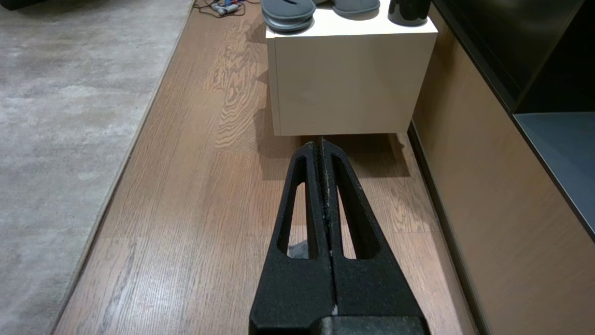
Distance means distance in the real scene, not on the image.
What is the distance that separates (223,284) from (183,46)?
1120mm

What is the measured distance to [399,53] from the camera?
0.774 metres

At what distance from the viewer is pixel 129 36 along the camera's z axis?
152.0 cm

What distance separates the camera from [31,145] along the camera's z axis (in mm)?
1060

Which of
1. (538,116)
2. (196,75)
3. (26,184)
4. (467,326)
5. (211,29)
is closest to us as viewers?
(538,116)

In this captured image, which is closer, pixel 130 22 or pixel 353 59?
pixel 353 59

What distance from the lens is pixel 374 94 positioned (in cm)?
85.6

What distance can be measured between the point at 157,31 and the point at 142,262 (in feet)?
3.878

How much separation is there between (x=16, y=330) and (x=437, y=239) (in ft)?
3.176

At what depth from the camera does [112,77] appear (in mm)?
1308

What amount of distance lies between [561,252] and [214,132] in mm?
940

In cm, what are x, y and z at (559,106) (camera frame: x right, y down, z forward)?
(44.9, -10.4, 57.6)

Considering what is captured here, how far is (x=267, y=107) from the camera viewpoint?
47.10 inches

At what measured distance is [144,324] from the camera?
0.712 meters

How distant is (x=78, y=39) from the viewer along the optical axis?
150.8cm

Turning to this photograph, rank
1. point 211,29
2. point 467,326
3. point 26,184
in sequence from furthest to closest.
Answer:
point 211,29
point 26,184
point 467,326

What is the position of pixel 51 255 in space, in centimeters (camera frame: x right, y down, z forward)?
(-60.9, 21.7, 80.7)

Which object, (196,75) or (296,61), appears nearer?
(296,61)

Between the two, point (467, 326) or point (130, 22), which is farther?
point (130, 22)

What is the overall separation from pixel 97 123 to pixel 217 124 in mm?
418

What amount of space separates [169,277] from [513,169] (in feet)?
2.444

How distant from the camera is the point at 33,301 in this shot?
72.8cm

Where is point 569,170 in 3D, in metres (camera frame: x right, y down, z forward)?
(0.383, 0.005, 0.475)
